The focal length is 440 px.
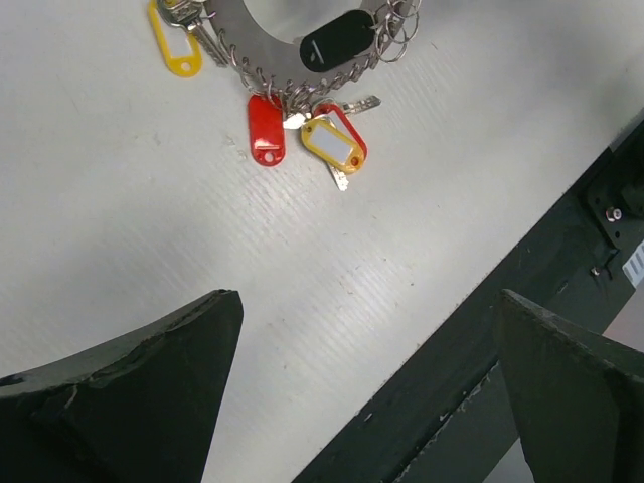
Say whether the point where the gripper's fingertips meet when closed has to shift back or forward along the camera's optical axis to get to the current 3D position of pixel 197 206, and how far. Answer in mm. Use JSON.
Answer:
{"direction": "forward", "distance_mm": 138}

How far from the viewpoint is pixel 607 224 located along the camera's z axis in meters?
0.375

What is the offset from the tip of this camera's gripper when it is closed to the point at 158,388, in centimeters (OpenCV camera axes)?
(-5.0, 1.2, -5.1)

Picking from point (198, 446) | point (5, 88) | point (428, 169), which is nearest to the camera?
point (198, 446)

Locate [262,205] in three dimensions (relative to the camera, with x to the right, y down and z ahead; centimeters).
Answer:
(-3.9, -2.4, 29.7)

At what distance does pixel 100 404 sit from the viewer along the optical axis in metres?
0.078

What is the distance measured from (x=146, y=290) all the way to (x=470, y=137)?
25.9 cm

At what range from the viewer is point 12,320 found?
26.0 cm

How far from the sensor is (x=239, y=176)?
29.3 cm

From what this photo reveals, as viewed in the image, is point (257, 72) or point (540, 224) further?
point (540, 224)

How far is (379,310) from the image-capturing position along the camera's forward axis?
0.319 m

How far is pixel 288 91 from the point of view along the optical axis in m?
0.291

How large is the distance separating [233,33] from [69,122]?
11.1 centimetres

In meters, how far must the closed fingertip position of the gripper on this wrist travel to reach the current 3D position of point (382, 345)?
0.184

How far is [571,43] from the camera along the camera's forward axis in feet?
1.196

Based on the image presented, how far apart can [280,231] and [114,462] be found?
0.223 metres

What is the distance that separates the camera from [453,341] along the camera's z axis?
13.28 inches

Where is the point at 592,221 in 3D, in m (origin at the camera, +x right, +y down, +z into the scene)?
(0.249, -0.018, 0.377)

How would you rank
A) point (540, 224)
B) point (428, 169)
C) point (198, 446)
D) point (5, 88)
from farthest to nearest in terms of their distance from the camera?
point (540, 224) → point (428, 169) → point (5, 88) → point (198, 446)

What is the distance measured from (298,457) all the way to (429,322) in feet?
0.441

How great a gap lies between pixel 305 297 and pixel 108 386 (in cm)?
22.6

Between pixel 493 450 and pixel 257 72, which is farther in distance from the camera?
pixel 493 450

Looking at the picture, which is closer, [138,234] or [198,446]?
[198,446]

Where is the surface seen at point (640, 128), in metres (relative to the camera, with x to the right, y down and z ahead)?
(0.304, -0.108, 0.385)

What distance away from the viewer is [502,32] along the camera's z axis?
1.135ft

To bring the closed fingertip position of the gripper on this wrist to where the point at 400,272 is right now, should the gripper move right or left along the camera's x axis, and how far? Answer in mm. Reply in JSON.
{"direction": "right", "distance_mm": 45}

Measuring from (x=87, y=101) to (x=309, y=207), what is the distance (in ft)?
0.479
